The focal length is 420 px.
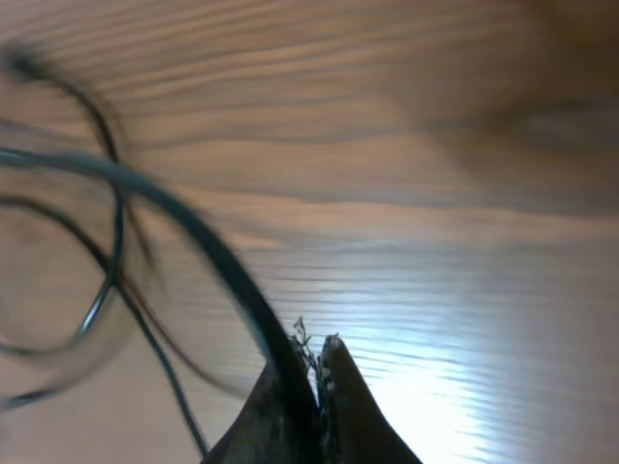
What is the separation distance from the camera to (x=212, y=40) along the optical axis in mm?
195

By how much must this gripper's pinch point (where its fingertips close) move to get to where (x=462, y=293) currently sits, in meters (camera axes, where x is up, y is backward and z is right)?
(0.010, -0.070, 0.062)

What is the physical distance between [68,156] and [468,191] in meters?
0.224

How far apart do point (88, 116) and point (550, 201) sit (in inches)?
9.24

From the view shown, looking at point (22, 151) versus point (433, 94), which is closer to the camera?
point (433, 94)

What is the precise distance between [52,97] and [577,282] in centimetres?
28.3

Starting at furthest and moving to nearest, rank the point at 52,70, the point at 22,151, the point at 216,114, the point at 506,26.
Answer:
the point at 22,151, the point at 52,70, the point at 216,114, the point at 506,26

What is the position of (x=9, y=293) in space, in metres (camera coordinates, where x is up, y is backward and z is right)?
(-0.043, -0.291, -0.212)

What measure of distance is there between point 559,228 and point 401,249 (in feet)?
0.186

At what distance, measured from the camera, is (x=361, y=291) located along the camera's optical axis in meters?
0.182

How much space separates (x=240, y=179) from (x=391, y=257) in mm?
80

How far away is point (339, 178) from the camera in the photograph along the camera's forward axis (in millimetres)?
179

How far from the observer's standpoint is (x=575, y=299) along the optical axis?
5.89 inches

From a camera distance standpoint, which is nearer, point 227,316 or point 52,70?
point 227,316

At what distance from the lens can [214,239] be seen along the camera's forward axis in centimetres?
21.0

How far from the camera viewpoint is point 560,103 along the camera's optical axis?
14.3 cm

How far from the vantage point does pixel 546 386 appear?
15.8cm

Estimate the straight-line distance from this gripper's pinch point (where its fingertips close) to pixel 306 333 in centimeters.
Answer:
10.3

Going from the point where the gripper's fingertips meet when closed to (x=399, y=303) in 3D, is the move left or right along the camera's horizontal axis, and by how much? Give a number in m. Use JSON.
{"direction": "right", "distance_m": 0.039}

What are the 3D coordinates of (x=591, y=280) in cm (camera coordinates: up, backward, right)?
(-1.7, -14.7, 9.9)

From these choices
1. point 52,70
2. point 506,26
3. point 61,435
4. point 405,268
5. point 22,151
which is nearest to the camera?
point 506,26

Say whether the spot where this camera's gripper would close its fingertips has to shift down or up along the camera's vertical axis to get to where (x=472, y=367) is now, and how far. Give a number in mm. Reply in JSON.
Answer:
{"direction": "down", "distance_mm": 20}

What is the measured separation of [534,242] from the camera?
0.152 meters

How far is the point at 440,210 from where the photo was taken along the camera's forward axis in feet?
0.539

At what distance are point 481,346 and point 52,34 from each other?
27.9 centimetres

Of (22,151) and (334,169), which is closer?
(334,169)

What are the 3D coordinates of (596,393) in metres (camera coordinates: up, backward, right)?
(-0.058, -0.151, 0.104)
